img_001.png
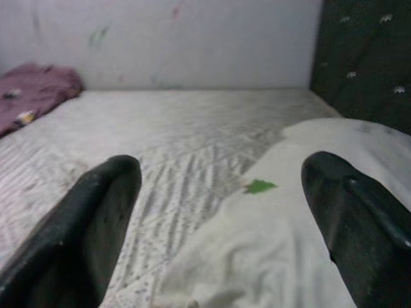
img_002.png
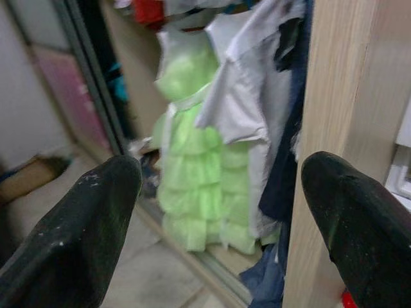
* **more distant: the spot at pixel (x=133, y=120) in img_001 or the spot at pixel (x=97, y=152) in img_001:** the spot at pixel (x=133, y=120) in img_001
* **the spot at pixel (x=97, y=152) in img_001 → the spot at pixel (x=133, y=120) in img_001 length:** 26.4 cm
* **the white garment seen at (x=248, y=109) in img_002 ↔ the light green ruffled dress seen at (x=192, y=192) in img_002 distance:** 35.2 cm
